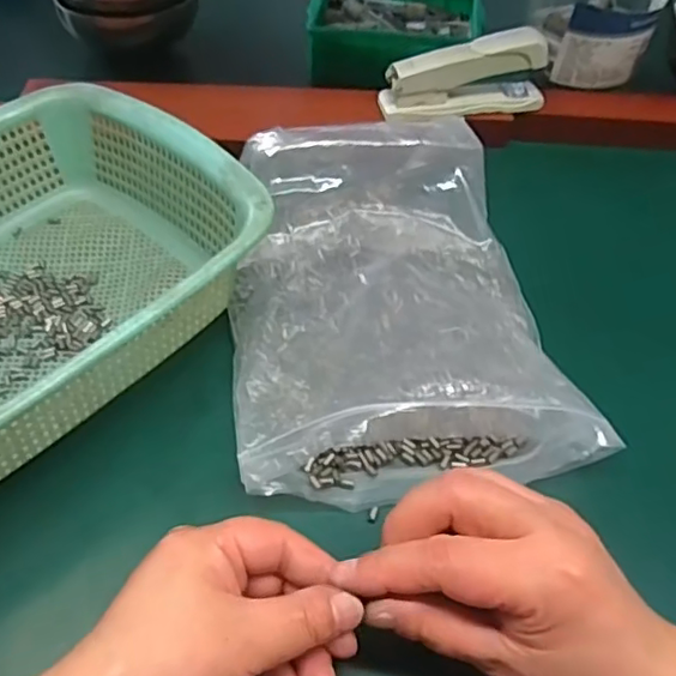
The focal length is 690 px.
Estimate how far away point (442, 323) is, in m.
0.37
